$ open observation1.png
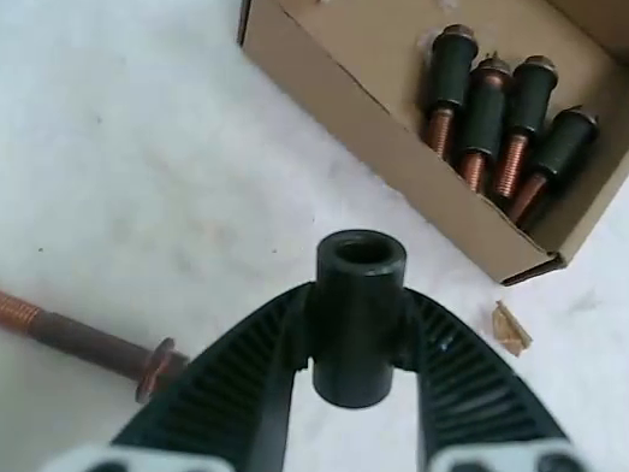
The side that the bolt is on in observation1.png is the left.
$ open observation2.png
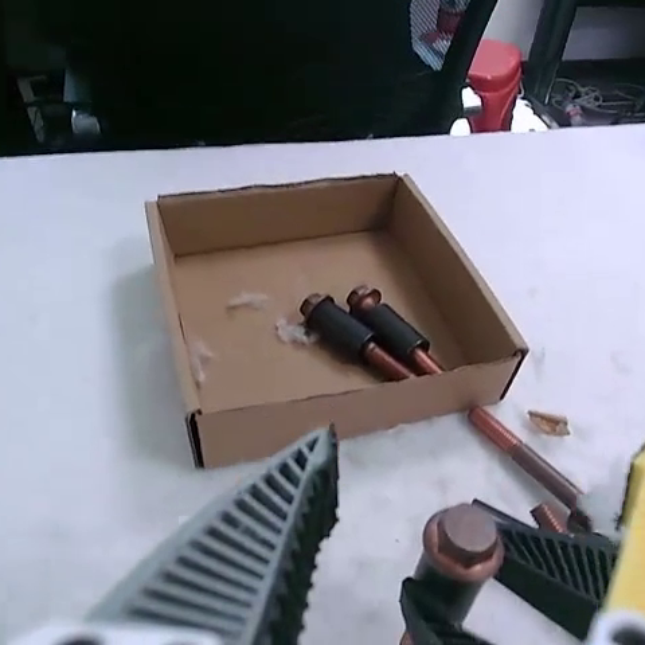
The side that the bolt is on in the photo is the right.
